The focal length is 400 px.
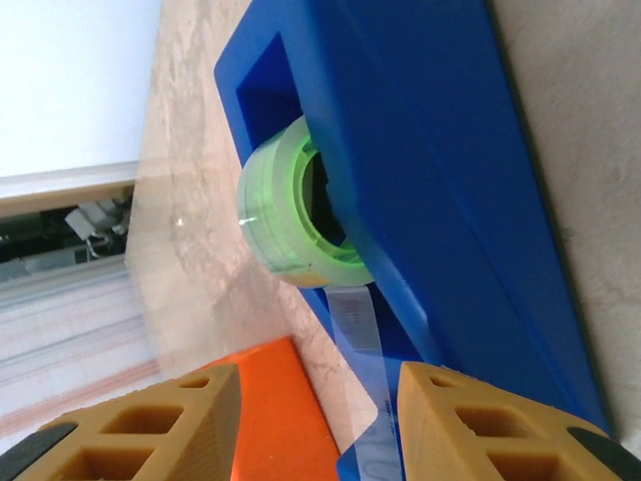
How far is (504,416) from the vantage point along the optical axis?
7.1 cm

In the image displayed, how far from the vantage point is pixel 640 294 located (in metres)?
0.103

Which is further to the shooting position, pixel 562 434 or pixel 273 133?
pixel 273 133

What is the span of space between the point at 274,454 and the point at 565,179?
0.217m

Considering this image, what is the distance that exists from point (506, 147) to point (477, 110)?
0.013 m

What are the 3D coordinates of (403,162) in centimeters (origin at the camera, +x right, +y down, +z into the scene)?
(1.9, -1.7, 8.8)

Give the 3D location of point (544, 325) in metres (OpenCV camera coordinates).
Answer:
(0.060, 0.023, 0.103)

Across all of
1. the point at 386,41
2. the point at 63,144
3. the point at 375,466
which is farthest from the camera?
the point at 63,144

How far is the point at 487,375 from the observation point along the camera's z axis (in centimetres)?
9.4

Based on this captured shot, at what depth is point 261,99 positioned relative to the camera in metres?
0.117

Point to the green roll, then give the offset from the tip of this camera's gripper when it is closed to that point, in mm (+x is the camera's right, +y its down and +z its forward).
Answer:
[285, 210], offset (-8, -40, -6)

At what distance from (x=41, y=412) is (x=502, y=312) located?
0.929 metres

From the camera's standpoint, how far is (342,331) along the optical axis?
115mm

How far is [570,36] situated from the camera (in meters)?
0.102

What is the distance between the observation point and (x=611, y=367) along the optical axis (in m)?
0.113

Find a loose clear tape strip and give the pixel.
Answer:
[356,331]

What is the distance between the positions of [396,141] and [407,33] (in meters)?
0.027

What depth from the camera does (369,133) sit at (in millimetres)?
85

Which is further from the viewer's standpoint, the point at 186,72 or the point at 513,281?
the point at 186,72
